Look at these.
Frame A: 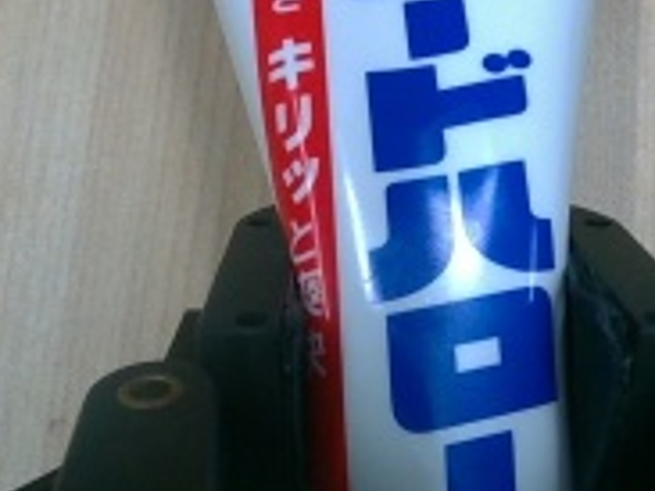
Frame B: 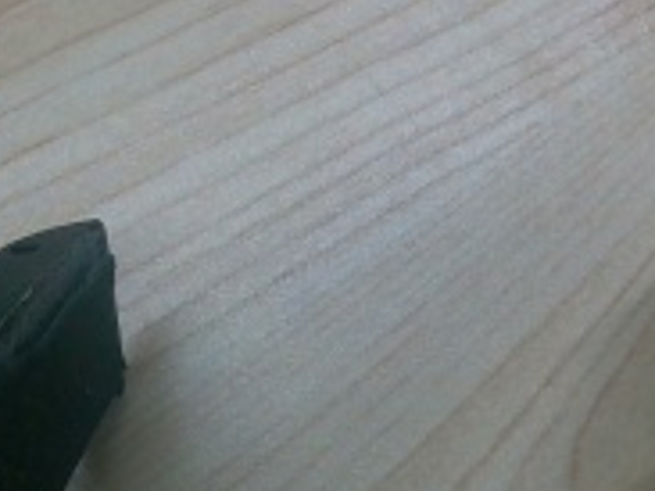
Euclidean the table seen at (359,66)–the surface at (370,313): 4 cm
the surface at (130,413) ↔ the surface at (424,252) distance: 5 cm
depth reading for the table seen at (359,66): 13 cm
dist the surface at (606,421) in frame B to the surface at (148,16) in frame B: 10 cm
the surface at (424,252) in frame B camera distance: 11 cm
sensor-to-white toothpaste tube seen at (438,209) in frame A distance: 8 cm
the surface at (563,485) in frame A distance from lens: 8 cm
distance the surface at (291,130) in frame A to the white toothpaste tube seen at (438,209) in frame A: 2 cm
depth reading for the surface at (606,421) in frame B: 10 cm
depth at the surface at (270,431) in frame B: 10 cm
